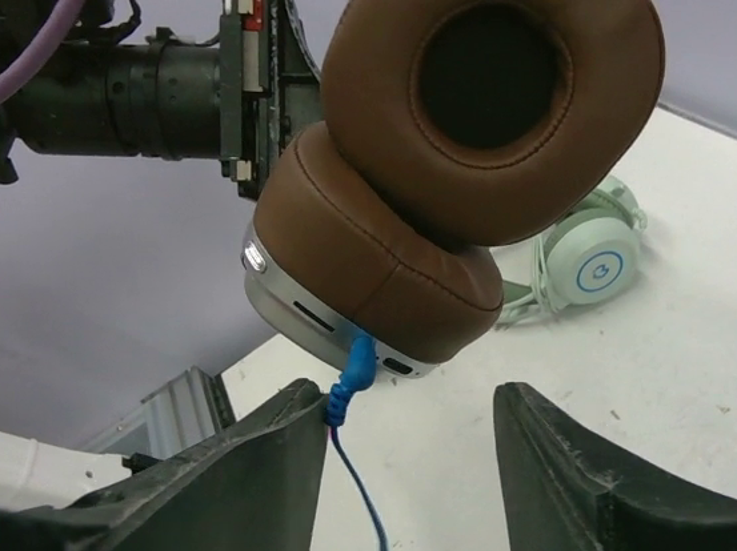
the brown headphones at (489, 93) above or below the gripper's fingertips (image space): above
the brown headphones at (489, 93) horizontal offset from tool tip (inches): right 0.7
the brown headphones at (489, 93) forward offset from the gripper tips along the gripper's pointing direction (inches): 1.7
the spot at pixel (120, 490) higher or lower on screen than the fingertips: lower
